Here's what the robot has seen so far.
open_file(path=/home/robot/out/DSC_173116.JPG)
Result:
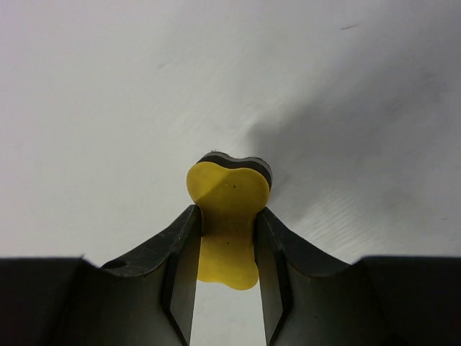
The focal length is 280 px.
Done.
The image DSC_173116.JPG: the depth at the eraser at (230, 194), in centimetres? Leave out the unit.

12.8

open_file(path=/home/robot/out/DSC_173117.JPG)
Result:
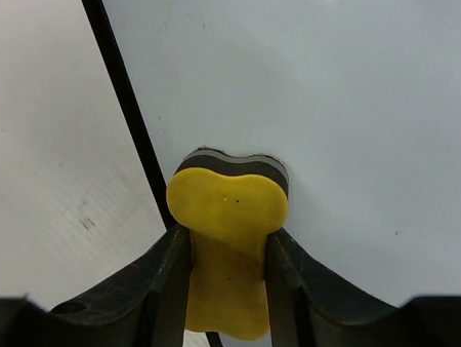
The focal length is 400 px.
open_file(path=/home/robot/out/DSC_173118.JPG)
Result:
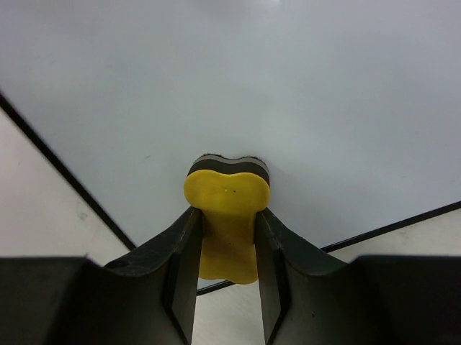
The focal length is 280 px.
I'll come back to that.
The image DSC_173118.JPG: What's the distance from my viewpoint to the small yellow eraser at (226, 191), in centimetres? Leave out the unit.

12.5

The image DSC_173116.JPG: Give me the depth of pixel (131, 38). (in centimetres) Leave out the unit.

19.8

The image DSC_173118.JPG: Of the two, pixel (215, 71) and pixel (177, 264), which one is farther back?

pixel (215, 71)

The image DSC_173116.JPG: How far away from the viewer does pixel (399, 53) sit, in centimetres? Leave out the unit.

14.6

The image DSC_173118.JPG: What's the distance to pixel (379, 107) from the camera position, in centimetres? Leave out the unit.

12.5

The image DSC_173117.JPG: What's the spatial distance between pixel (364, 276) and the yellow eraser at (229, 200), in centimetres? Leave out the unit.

6.8

